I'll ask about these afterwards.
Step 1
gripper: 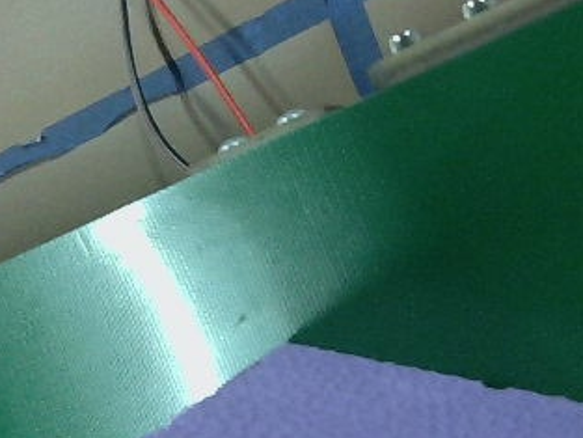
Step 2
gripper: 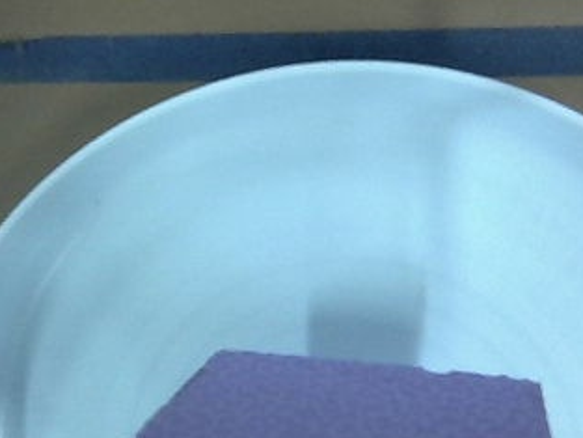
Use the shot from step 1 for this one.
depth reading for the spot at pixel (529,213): 0.15 metres
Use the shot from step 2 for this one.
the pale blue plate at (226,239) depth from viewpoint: 0.20 metres
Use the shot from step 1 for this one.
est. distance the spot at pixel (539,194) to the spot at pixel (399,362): 0.04 metres
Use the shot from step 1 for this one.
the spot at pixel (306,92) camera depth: 0.24 metres
